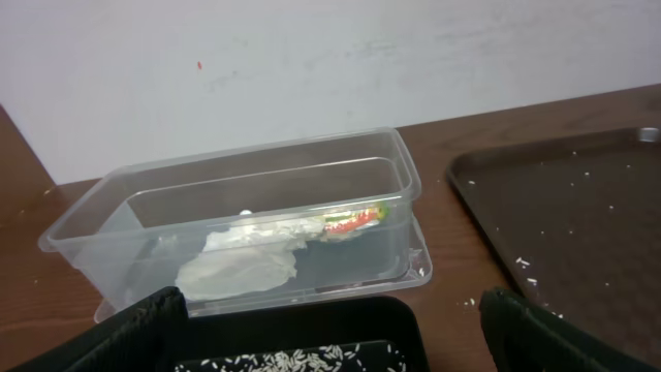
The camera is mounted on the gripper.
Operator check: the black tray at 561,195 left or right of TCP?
right
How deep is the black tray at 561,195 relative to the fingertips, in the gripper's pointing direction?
25.8 centimeters
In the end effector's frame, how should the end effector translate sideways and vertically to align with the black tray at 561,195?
right by 25.5 centimeters / down by 10.0 centimeters
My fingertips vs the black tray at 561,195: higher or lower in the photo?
lower
